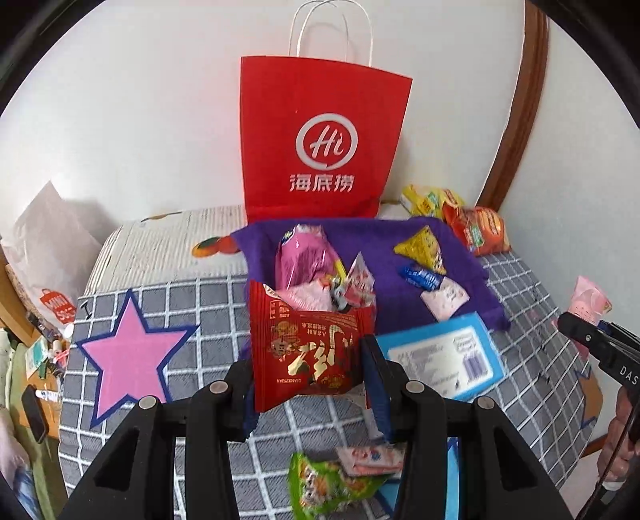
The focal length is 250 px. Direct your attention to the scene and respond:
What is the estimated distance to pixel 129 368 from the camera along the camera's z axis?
0.206 m

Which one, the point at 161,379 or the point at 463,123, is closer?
the point at 161,379

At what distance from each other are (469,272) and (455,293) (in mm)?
62

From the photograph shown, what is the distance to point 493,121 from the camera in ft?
1.378

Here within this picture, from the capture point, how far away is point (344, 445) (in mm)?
192

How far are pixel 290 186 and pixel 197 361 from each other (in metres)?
0.260

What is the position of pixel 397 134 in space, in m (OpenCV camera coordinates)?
(0.118, -0.208, 0.299)

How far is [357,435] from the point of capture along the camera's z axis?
0.653 ft

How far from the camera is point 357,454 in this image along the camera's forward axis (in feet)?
0.532

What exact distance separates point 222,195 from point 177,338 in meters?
0.285

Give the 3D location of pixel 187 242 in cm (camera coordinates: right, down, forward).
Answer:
(-20.8, -5.7, 35.6)

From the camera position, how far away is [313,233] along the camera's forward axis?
0.961 ft

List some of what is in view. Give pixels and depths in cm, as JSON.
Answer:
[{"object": "bed", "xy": [191, 295], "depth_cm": 28.3}, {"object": "purple cloth", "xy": [459, 257], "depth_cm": 35.9}, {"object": "red snack packet", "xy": [307, 351], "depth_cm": 9.7}]

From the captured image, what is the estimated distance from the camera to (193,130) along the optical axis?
12.38 inches

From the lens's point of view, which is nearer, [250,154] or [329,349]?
[329,349]

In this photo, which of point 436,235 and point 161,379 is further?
point 436,235

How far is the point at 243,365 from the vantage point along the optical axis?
0.091 m

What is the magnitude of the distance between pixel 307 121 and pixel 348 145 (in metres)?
0.068
